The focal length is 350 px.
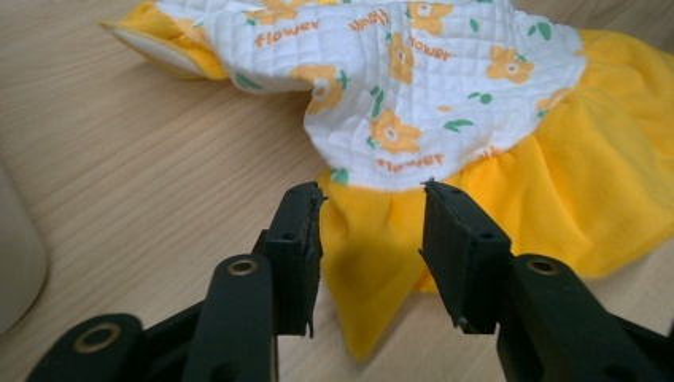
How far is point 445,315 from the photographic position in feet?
0.480

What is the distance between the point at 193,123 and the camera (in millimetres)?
201

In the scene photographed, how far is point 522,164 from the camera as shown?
0.547ft

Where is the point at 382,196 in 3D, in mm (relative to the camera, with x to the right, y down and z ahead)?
(20, 2, 153)

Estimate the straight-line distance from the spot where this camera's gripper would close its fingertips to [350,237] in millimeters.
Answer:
26

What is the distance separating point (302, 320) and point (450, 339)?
0.090 metres

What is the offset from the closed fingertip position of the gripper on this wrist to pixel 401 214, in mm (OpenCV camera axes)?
(18, 2, 37)

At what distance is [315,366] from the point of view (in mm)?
137

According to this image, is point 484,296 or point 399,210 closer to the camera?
point 484,296

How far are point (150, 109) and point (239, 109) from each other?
2.12 inches

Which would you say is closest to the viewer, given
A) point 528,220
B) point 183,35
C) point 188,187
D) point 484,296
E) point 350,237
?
point 484,296

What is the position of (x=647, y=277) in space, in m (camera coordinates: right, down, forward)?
(0.140, 0.039, 0.154)

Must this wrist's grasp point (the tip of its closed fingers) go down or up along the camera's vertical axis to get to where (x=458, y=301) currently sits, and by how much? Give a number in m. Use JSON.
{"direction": "down", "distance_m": 0.018}

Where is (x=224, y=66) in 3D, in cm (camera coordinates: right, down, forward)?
(-5.6, -6.2, 17.1)

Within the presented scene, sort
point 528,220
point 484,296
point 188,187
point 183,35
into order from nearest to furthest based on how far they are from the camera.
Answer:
point 484,296 → point 528,220 → point 188,187 → point 183,35

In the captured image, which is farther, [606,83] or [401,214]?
[606,83]

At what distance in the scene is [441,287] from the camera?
0.297 ft

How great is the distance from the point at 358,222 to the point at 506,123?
10.1cm

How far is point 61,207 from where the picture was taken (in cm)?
17.3

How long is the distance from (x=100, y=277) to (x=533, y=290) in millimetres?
172

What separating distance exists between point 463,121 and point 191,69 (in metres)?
0.159

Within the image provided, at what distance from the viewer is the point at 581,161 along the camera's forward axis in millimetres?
157

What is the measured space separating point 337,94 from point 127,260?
12.3 cm

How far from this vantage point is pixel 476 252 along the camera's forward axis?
7.3cm

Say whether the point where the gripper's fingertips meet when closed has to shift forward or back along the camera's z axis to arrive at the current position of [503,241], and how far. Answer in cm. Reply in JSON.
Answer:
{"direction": "back", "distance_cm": 4.2}

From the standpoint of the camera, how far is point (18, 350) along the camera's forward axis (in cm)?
14.1

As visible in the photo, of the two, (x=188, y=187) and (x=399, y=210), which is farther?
(x=188, y=187)
